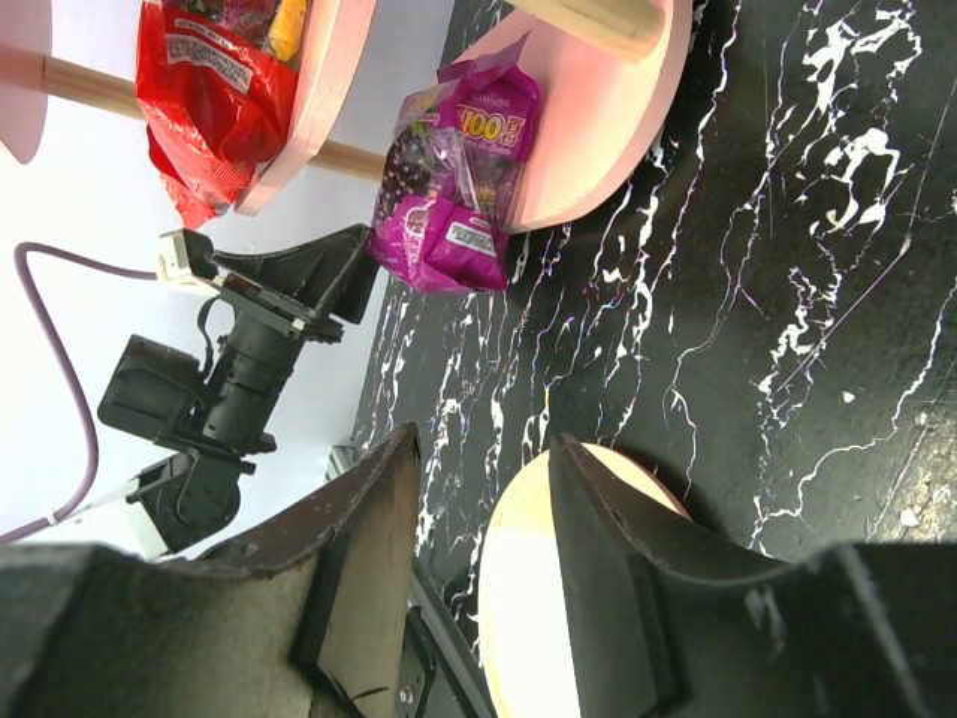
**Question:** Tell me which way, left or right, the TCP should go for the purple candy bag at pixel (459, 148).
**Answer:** left

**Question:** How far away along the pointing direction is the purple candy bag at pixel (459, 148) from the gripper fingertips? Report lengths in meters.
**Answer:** 0.278

